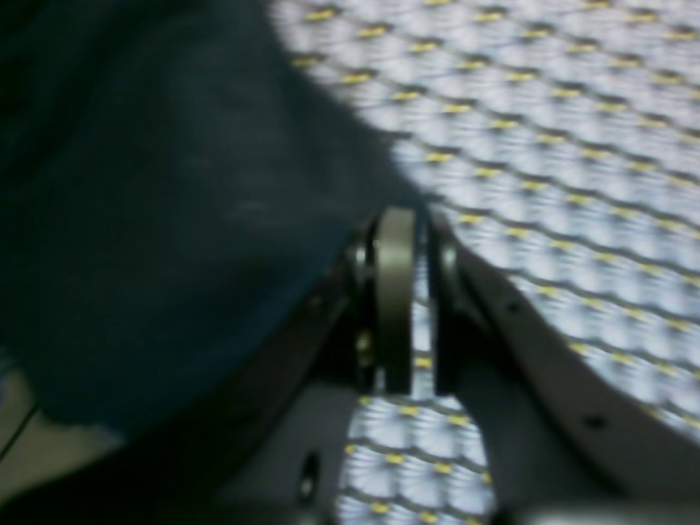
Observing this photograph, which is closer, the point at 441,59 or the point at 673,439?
the point at 673,439

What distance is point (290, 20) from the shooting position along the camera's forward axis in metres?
0.236

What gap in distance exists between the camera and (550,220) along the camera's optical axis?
0.234 m

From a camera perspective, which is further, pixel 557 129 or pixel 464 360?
pixel 557 129

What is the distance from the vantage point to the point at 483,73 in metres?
0.233

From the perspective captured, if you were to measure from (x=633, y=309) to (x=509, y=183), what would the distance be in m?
0.104

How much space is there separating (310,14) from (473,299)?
20.7 cm

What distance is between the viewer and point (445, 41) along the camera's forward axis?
0.233 meters

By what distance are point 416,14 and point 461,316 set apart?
0.206 meters

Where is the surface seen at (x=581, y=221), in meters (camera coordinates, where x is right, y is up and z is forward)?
(0.131, 0.023, 0.234)

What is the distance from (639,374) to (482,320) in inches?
8.63

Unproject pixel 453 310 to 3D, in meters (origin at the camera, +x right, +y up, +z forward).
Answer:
(0.021, -0.010, 0.088)

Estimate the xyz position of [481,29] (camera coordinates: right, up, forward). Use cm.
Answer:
(7.1, 12.6, 23.2)

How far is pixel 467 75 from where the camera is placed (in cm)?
23.3

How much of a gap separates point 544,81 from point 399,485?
236mm

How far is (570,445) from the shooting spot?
0.051 metres

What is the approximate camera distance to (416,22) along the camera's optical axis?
0.233 meters

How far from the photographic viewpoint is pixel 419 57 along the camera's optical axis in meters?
0.234

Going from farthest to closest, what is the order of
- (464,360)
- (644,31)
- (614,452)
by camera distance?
(644,31) → (464,360) → (614,452)

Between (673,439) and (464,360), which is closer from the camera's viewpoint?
(673,439)

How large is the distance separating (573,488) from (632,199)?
23.4cm

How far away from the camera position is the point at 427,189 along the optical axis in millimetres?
236

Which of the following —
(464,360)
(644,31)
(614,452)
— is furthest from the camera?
(644,31)
